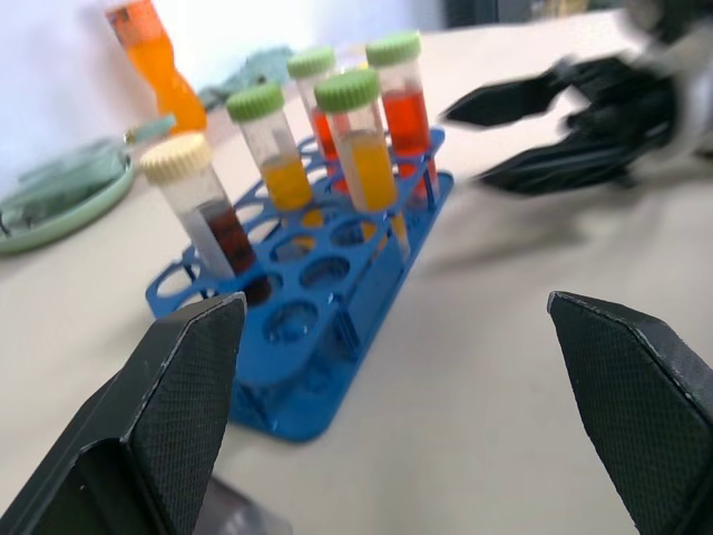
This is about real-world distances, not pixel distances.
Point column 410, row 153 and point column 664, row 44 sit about fifteen centimetres from each other.
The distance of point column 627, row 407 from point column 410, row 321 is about seventeen centimetres.
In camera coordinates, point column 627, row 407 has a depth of seven centimetres.
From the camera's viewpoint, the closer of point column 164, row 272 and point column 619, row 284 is point column 619, row 284.
